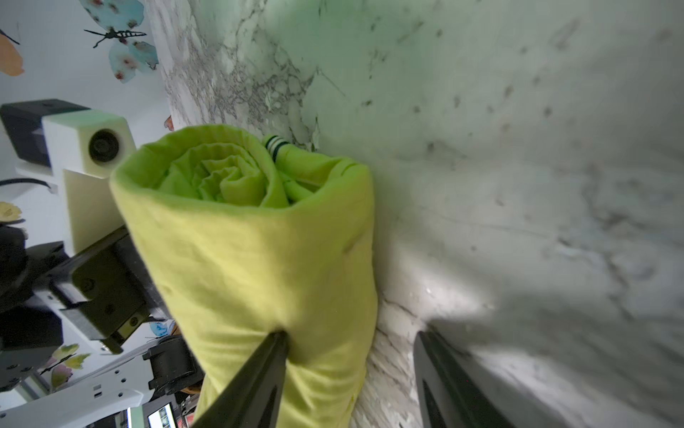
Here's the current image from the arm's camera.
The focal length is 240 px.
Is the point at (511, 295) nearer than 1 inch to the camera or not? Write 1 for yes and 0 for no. 0
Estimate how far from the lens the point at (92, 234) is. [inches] The depth is 5.7 inches.
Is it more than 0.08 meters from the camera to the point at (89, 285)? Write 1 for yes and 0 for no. 1
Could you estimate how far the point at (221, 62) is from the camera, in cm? Estimated at 20.4 centimeters.
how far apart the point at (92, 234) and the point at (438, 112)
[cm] Around 19.8 centimeters.
